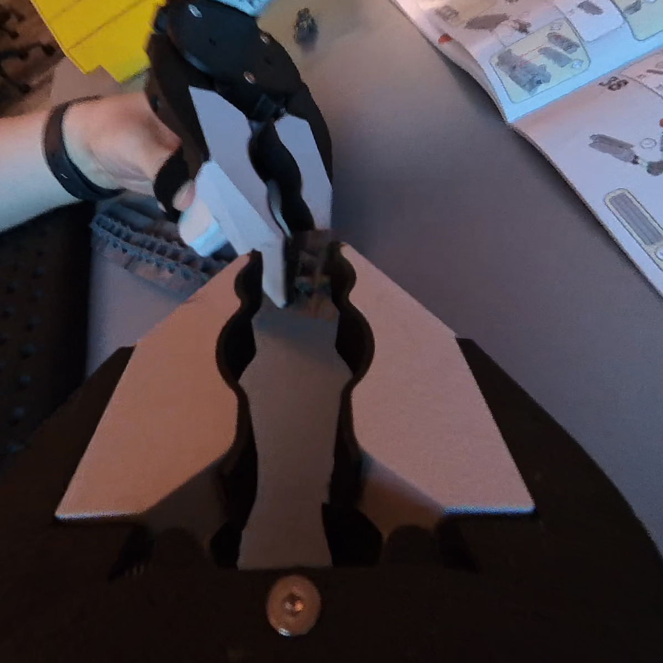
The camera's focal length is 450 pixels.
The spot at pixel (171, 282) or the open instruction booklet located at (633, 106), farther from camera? The spot at pixel (171, 282).
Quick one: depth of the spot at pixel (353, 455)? 7.5 cm.
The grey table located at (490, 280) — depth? 19.4 cm.
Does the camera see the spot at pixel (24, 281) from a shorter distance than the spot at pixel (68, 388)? Nope.
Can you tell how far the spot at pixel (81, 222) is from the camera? 32.2 cm.
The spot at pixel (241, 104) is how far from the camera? 20.9 cm.
